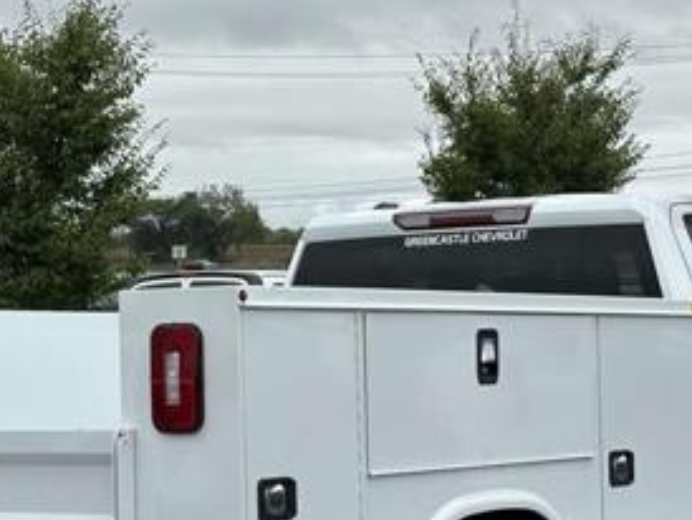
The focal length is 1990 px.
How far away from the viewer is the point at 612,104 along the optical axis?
2887 cm

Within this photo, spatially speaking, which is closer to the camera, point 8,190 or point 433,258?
point 433,258

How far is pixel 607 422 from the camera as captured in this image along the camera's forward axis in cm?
614

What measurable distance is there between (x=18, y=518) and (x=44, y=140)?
1813cm

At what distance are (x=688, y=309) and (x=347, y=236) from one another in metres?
1.66

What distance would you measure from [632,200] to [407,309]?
6.58ft

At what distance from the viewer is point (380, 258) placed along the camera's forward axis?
7.63 meters

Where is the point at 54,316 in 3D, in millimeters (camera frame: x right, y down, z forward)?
(-981, 191, 6697)

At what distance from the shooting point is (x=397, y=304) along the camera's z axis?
17.5 feet

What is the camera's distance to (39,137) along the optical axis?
22935 millimetres

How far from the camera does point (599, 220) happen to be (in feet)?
23.5

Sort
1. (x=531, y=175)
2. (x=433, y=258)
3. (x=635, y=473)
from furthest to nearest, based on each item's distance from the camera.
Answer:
1. (x=531, y=175)
2. (x=433, y=258)
3. (x=635, y=473)

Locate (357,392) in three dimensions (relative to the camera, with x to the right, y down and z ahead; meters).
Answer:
(0.03, 0.35, 5.17)

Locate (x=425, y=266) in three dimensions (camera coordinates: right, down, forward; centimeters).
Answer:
(30, 2, 752)

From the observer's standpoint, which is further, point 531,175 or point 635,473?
point 531,175

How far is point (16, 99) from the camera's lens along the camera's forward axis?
22.5 m

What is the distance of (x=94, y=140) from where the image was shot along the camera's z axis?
22972mm

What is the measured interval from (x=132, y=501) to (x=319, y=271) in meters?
2.95

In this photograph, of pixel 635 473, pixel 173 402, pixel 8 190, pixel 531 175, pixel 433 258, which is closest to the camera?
pixel 173 402

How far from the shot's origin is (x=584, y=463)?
603cm

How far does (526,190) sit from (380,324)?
22727mm

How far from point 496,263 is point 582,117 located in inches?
836
